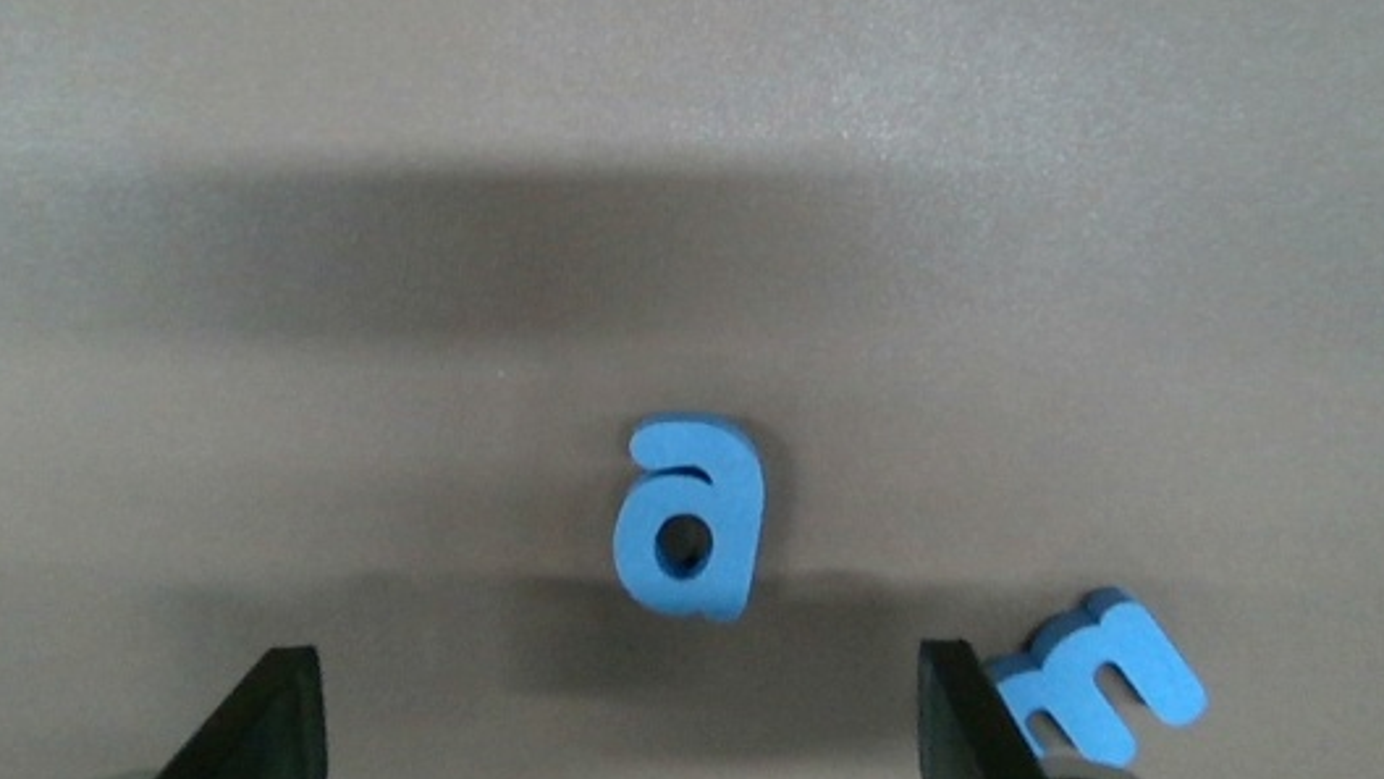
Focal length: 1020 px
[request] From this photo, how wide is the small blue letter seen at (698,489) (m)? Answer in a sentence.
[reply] The width across the small blue letter seen at (698,489) works out to 0.023 metres.
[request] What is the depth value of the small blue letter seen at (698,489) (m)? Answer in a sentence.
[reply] Judging by eye, the small blue letter seen at (698,489) is 0.168 metres from the camera.
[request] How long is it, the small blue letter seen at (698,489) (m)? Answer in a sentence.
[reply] Lengthwise, the small blue letter seen at (698,489) comes in at around 0.034 metres.
